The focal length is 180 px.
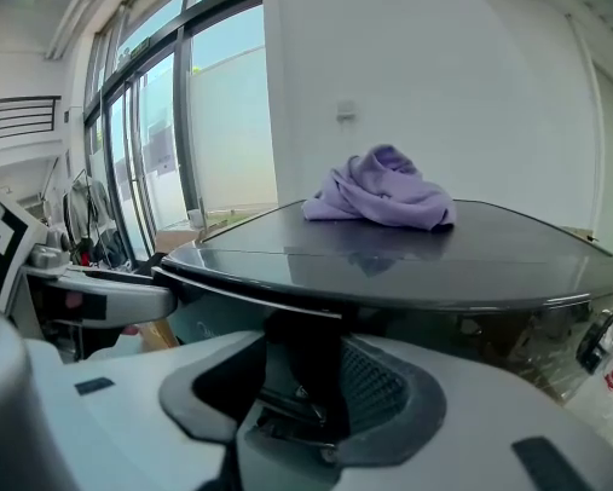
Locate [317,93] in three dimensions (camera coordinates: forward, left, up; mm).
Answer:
(712, -54, 716)

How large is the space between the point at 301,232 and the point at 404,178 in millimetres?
172

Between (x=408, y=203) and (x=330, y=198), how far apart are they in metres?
0.112

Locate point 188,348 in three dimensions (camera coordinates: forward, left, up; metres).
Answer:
(0.062, 0.050, -0.044)

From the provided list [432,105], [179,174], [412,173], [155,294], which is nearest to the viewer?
[155,294]

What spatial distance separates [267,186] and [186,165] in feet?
2.566

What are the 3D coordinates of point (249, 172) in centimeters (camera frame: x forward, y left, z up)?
(120.2, 40.0, 51.8)

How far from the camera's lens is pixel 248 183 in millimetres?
1235

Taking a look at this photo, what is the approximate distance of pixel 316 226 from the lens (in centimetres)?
19.5

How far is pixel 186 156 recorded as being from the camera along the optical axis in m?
1.263

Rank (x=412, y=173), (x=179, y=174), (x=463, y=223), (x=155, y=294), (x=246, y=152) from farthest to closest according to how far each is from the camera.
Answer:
(x=179, y=174) → (x=246, y=152) → (x=412, y=173) → (x=463, y=223) → (x=155, y=294)

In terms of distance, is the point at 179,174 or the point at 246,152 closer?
the point at 246,152

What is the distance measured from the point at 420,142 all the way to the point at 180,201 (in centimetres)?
184.7

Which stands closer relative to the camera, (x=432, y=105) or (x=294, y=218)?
(x=294, y=218)

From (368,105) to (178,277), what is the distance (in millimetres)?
941

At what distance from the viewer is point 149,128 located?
1284 millimetres

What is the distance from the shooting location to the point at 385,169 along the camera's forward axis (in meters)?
0.230

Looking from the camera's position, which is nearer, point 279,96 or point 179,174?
point 279,96

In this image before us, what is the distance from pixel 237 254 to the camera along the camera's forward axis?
5.63 inches

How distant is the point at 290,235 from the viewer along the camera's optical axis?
6.89 inches

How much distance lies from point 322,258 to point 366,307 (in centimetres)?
4.9

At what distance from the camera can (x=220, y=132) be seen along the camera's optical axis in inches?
45.51

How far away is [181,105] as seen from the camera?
43.65 inches
